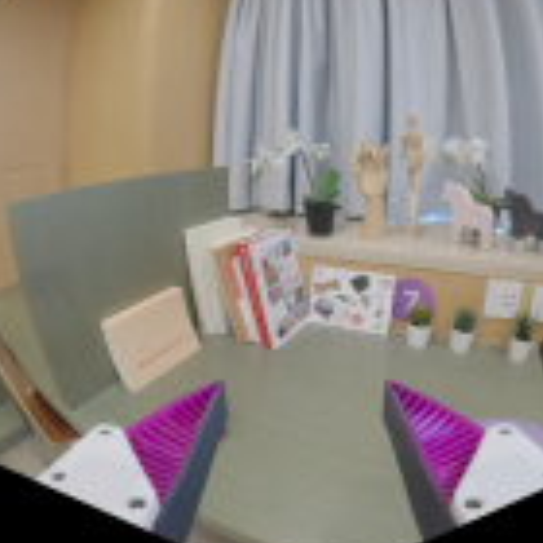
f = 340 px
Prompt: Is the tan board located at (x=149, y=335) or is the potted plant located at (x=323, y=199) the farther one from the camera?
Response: the potted plant

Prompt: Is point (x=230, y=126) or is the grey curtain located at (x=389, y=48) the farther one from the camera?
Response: point (x=230, y=126)

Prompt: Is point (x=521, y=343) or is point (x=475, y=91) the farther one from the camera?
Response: point (x=475, y=91)

